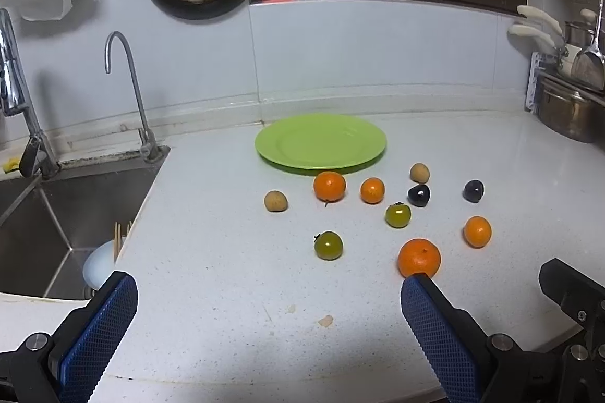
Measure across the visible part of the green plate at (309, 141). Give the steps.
Physical size ≈ 21.5 cm
Edge pixels: (255, 142), (386, 142)
Size in the image = 386 - 255 = 131 px
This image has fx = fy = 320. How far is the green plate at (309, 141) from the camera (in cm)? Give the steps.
Distance = focal length * physical size / size in the image = 320 * 21.5 / 131 = 52.5 cm
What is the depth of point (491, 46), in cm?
57.4
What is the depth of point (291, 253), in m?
0.326
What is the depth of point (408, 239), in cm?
32.2
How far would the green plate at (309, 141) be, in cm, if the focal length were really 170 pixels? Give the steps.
Distance = focal length * physical size / size in the image = 170 * 21.5 / 131 = 27.9 cm
